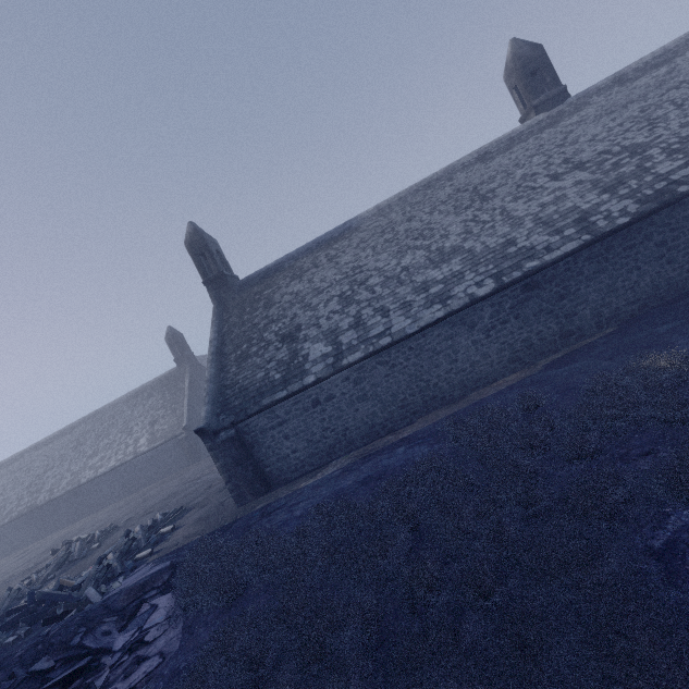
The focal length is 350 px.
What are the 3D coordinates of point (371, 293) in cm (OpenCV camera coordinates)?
(109, -207, 1401)

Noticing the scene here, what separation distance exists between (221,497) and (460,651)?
13.9 m

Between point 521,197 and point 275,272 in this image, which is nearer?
point 521,197

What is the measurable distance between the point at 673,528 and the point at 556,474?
198 cm

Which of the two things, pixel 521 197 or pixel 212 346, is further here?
pixel 212 346

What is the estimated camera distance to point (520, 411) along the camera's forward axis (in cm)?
814

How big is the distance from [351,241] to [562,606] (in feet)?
51.8

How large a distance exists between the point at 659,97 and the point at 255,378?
806 inches

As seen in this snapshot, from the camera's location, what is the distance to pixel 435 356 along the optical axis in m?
12.1

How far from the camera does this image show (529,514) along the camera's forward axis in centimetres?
523

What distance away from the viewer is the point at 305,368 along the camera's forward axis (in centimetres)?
1294

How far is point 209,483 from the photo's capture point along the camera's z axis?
19.2 m

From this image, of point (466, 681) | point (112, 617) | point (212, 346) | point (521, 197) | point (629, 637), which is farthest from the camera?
point (212, 346)

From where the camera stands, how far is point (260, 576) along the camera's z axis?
7258 millimetres

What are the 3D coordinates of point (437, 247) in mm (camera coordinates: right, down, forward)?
(3744, -3935, 14107)

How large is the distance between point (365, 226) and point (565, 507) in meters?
15.3

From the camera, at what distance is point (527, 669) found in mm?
3215

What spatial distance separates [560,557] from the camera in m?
4.01

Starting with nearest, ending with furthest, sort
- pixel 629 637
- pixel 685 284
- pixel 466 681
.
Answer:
1. pixel 629 637
2. pixel 466 681
3. pixel 685 284

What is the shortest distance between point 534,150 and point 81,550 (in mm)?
29540

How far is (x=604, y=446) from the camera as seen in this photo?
18.2ft

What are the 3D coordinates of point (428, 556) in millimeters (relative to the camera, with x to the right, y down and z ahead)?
(1271, 3219, 5299)

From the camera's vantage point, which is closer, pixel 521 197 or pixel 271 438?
pixel 271 438
